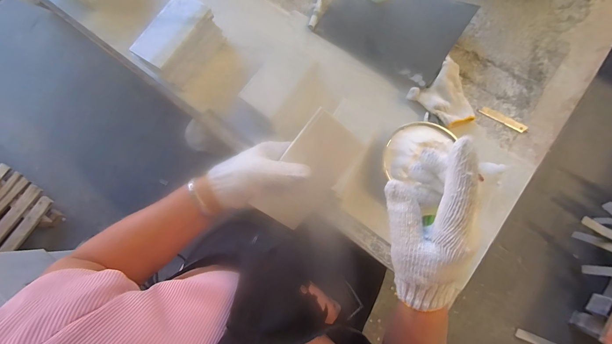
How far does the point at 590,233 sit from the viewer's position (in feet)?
4.162

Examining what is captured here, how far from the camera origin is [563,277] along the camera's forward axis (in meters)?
1.160

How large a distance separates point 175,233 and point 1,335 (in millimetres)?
179

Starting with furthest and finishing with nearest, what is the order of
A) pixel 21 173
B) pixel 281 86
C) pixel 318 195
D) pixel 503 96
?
pixel 21 173 > pixel 503 96 > pixel 281 86 > pixel 318 195

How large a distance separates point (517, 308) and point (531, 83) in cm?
110.9

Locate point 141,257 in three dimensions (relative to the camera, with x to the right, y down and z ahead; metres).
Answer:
(-0.203, 0.106, 0.320)

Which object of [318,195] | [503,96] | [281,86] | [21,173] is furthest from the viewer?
[21,173]

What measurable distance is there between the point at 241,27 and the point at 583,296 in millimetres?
1762

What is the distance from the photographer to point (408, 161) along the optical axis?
474 mm

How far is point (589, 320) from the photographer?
111.4 cm

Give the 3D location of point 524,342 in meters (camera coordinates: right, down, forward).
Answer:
(0.986, 0.769, 1.173)

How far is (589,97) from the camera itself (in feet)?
4.849

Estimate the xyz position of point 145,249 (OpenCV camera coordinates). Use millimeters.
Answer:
(-198, 95, 320)

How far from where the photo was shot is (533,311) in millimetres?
1181

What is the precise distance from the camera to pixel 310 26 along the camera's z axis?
58.1 centimetres

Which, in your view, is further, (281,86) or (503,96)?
(503,96)

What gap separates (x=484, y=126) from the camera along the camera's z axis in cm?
53.5

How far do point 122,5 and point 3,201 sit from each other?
49.56 inches

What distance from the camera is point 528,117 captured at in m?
0.549

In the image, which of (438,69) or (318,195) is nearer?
(318,195)

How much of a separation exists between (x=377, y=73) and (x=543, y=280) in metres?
1.266

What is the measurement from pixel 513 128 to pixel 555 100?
0.413ft

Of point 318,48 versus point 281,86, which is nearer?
point 281,86
